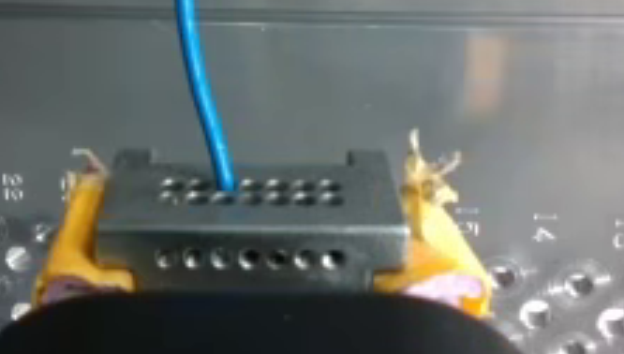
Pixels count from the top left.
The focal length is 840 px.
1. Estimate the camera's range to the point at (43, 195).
26.0 centimeters, roughly.
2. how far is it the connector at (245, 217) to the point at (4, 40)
That's roughly 15.9 centimeters.
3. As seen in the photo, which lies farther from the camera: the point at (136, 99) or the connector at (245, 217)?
The point at (136, 99) is the farther one.
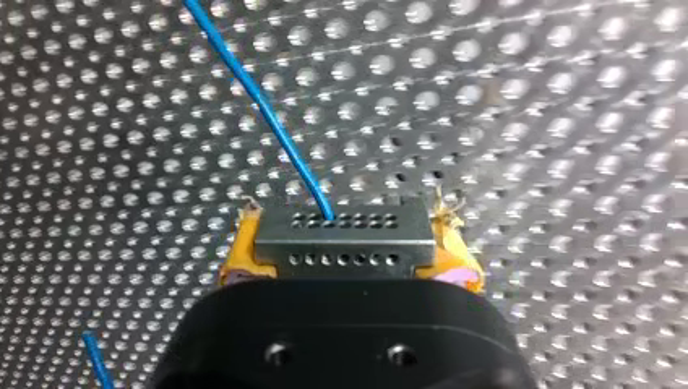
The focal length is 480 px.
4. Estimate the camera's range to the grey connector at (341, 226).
12.9 centimeters, roughly.
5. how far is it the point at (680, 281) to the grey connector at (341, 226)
That's roughly 20.0 centimeters.
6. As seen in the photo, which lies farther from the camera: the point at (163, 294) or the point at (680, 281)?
The point at (163, 294) is the farther one.
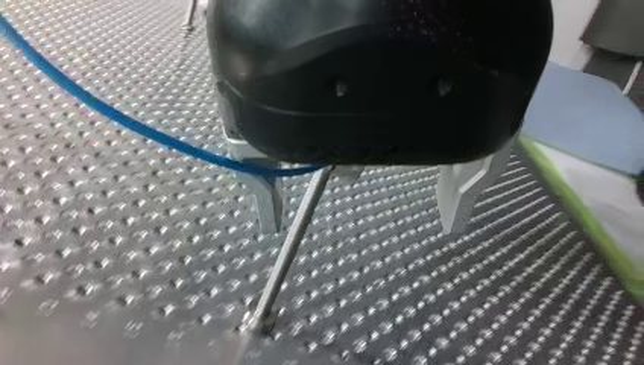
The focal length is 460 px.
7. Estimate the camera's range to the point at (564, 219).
56.5 centimeters, roughly.
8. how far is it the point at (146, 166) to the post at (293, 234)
That's roughly 16.5 centimeters.
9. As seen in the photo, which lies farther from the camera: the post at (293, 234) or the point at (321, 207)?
The point at (321, 207) is the farther one.
